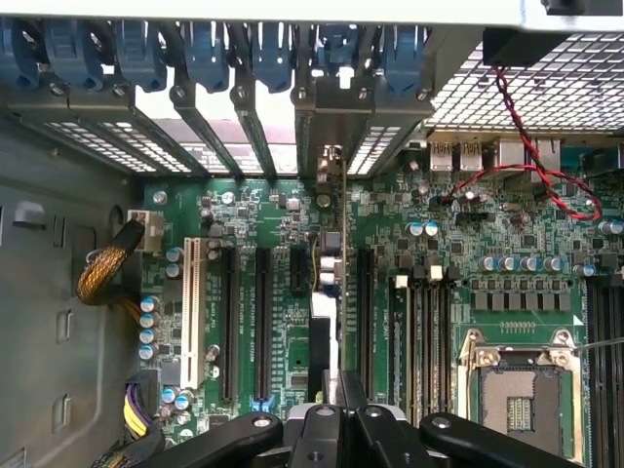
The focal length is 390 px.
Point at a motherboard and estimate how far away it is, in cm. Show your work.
Pixel: (466, 296)
Edge pixels: (143, 295), (593, 318)
Size in the image = √((593 − 143)² + (318 − 295)²) = 451 px
Real size ≈ 27.8 cm
Distance from the camera = focal length × real size ÷ size in the image = 390 × 27.8 ÷ 451 = 24.0 cm
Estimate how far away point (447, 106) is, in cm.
17.6
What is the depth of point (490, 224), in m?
0.240
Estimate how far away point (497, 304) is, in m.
0.230
